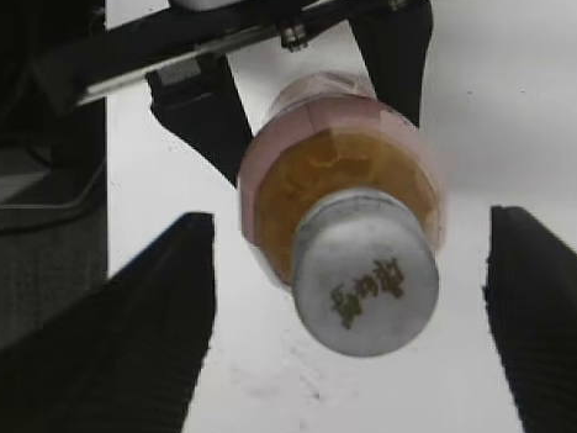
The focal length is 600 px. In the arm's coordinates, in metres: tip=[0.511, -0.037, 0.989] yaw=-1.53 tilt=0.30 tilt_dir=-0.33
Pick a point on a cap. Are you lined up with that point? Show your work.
Cap: at (365, 288)
Spot straight below the gripper: (356, 256)
Error right in the image ≈ 0.001 m
Error up in the image ≈ -0.003 m
Image right, in the arm's axes = (cos(yaw), sin(yaw)) = (cos(-1.53), sin(-1.53)) = (0.041, -0.999)
Image up, in the arm's axes = (-sin(yaw), cos(yaw)) = (0.999, 0.041)
Move = error right × image right + error up × image up = 0.001 × (0.041, -0.999) + (-0.003) × (0.999, 0.041) = (-0.003, -0.001) m
Goal = tip + move = (0.511, -0.037) + (-0.003, -0.001) = (0.508, -0.038) m
Distance to move = √((-0.003)² + (-0.001)²) = 0.003 m
Lined up (within 0.02 m)? 0.003 < 0.02, so yes
